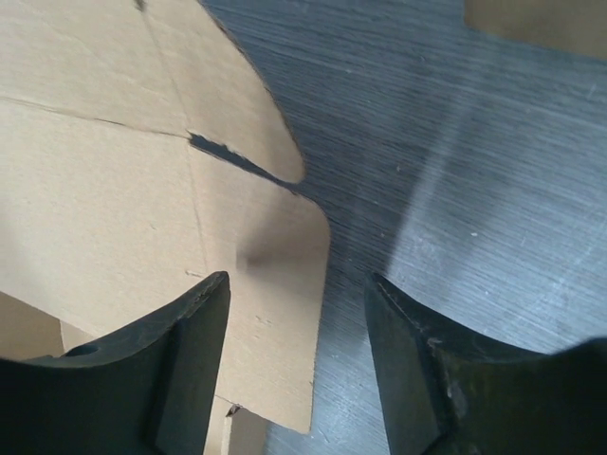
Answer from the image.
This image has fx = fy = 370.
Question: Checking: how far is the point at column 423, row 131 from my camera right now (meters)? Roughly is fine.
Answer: 0.19 m

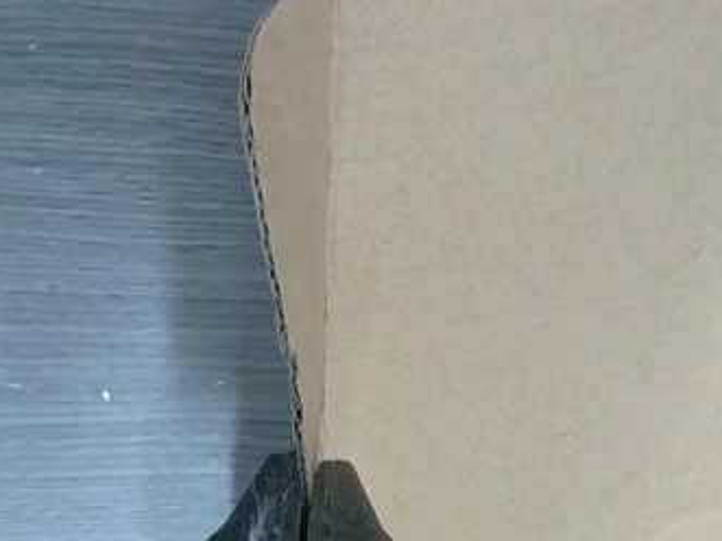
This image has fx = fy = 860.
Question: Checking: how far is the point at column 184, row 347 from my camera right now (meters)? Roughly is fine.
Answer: 0.27 m

